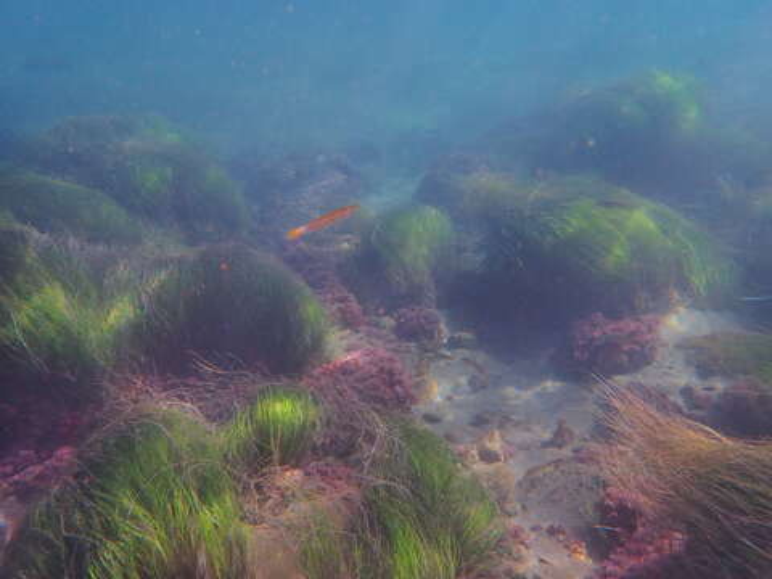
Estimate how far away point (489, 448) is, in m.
4.719
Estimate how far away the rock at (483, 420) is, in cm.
536.3
